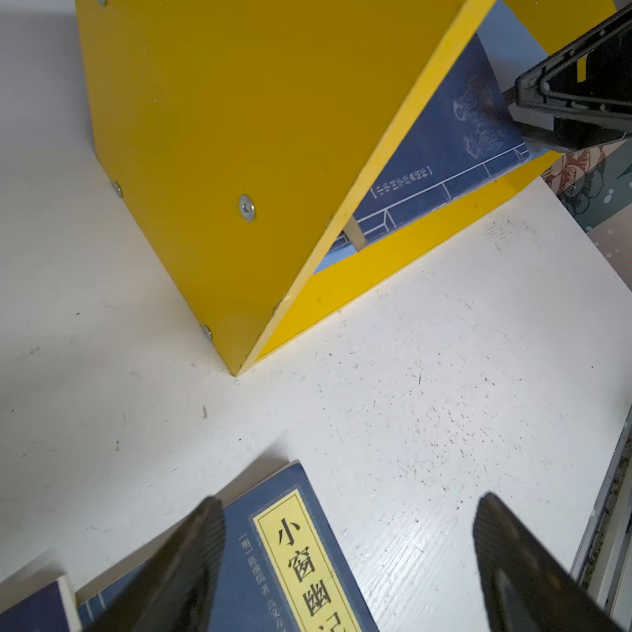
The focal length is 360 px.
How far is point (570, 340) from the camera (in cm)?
47.5
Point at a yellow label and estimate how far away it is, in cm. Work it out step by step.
Pixel: (298, 557)
Edge pixels: (279, 581), (329, 559)
Apparent size = √((329 - 279)² + (581 - 559)²) = 55 px
Actual size ≈ 3.1 cm
Distance = focal length × actual size / apparent size = 360 × 3.1 / 55 = 20.3 cm
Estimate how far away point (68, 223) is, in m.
0.255
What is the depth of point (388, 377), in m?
0.322
